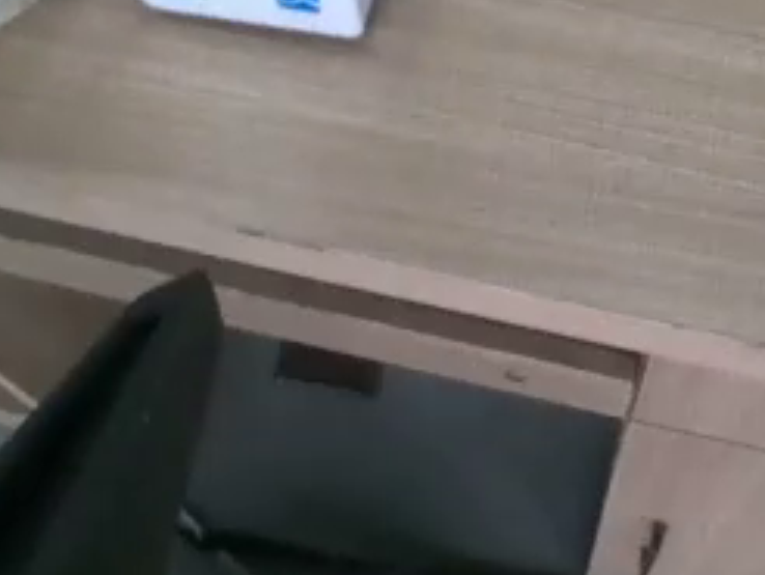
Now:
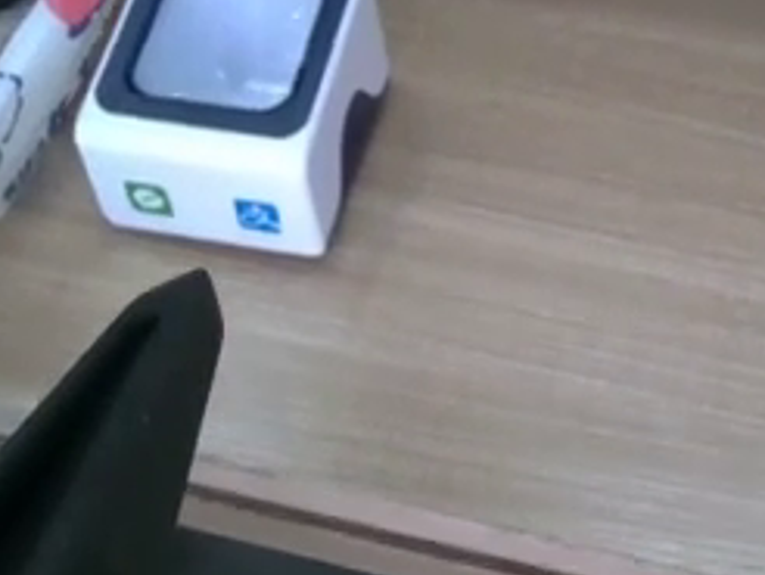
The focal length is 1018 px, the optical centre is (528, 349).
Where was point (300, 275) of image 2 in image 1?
[339, 55]
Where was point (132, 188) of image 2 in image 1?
out of view
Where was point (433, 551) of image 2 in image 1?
[472, 338]
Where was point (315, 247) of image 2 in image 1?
[354, 28]
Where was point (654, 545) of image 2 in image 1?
[694, 312]
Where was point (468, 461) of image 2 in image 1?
[511, 234]
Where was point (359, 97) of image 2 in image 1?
out of view
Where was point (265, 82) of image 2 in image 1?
out of view
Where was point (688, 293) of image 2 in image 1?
[727, 74]
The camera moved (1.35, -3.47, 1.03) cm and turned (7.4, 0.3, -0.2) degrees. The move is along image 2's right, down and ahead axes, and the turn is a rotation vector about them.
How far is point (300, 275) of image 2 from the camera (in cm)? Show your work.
Match in image 1: (339, 55)
Lens distortion: small
Corrected for the turn = (339, 55) rotated by (-7.4, -0.3, 0.2) degrees = (340, 192)
Shift in y = 192 - 275 = -83 px
Pixels from centre = 192 - 349 = -157 px
Depth = (focal length * move down - pixels from centre * move ahead) / shift = (1018 * (-3.47) - (-157) * 1.03) / (-83) = (-3532.46 - (-161.71)) / (-83) = -3370.75 / (-83) = 40.6 cm
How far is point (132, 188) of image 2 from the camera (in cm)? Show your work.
Match in image 1: out of view, so can't triangulate
Depth: about 39.5 cm
